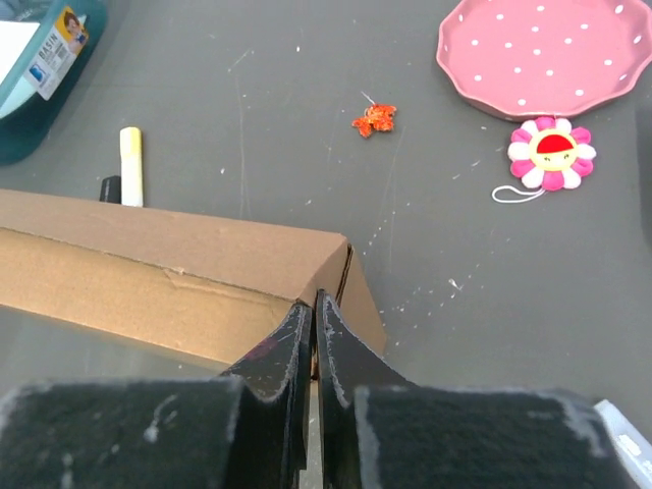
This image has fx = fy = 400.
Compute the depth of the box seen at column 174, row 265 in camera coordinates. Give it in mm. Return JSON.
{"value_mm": 180}
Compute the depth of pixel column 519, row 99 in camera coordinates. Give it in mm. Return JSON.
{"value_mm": 383}
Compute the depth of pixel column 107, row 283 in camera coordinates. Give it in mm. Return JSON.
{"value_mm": 198}
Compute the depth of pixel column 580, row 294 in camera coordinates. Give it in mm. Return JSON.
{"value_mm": 312}
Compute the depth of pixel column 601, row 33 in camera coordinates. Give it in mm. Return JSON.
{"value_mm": 391}
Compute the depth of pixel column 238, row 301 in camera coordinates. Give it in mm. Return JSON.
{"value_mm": 174}
